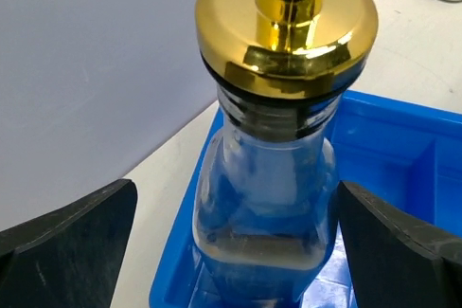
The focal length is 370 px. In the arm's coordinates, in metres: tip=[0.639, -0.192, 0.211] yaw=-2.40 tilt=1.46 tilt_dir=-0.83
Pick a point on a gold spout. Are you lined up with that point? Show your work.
Gold spout: at (288, 35)
Where the gripper would land, going straight down: (234, 189)
Offset right in the image ≈ 0.015 m
Offset up in the image ≈ -0.014 m (measured in the arm's xy plane; from this camera angle, the point appears above the landing spot)
Image right, in the arm's axes = (cos(yaw), sin(yaw)) = (cos(-2.40), sin(-2.40)) = (-0.737, -0.675)
Image up, in the arm's axes = (-sin(yaw), cos(yaw)) = (0.675, -0.737)
Move = offset right × image right + offset up × image up = 0.015 × (-0.737, -0.675) + (-0.014) × (0.675, -0.737) = (-0.021, 0.000) m
Target = tip + move = (0.639, -0.192) + (-0.021, 0.000) = (0.618, -0.192) m
Distance to move = √((-0.021)² + 0.000²) = 0.021 m
Lined up (within 0.02 m)? 0.021 ≥ 0.02, so no
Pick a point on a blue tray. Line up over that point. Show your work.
Blue tray: at (396, 181)
Where the gripper would land, going straight down: (234, 189)
Offset right in the image ≈ 0.142 m
Offset up in the image ≈ 0.095 m
Image right, in the arm's axes = (cos(yaw), sin(yaw)) = (cos(-2.40), sin(-2.40)) = (-0.737, -0.675)
Image up, in the arm's axes = (-sin(yaw), cos(yaw)) = (0.675, -0.737)
Move = offset right × image right + offset up × image up = 0.142 × (-0.737, -0.675) + 0.095 × (0.675, -0.737) = (-0.041, -0.166) m
Target = tip + move = (0.639, -0.192) + (-0.041, -0.166) = (0.598, -0.358) m
Distance to move = √((-0.041)² + (-0.166)²) = 0.171 m
Lined up to begin with (within 0.02 m)? 0.171 ≥ 0.02, so no
